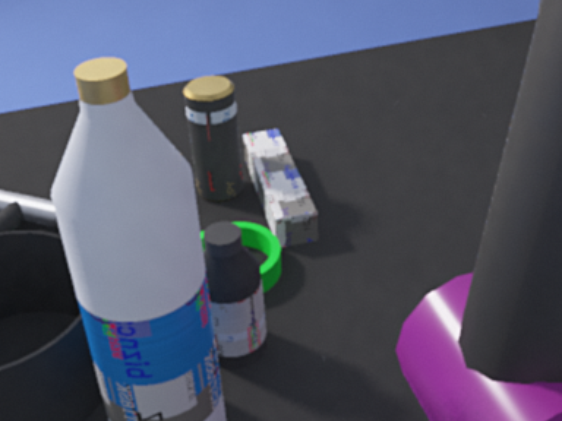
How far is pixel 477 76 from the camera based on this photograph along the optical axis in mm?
1087

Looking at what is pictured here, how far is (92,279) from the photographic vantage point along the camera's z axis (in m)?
0.487

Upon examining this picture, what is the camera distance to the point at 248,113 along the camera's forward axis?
3.405 feet

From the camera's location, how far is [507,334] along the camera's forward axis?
0.415 m

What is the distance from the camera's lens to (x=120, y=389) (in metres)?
0.544

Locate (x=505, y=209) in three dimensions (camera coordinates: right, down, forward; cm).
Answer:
(11.1, -0.1, 39.4)

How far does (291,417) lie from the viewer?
63.0 centimetres

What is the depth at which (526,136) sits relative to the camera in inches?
14.55

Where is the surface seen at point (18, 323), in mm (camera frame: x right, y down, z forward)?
(-242, 104, 727)

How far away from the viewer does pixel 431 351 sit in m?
0.476

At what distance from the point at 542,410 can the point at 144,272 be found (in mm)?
236

